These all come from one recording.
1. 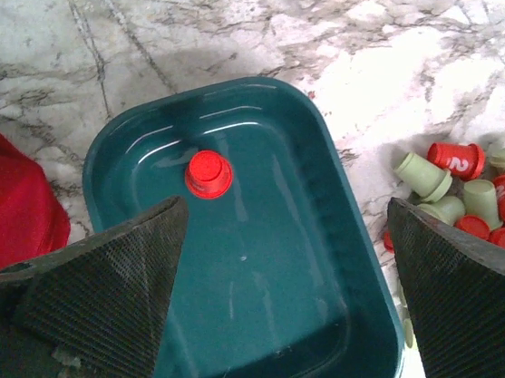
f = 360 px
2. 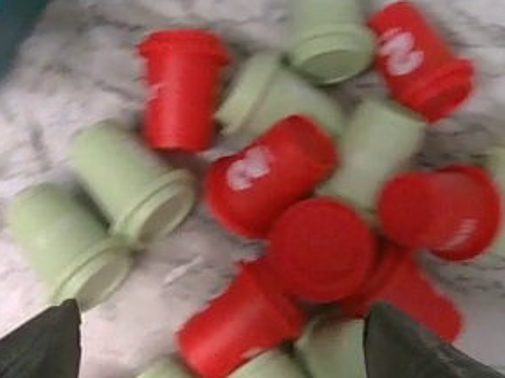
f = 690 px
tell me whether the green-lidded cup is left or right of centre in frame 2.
left

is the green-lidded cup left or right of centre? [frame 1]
right

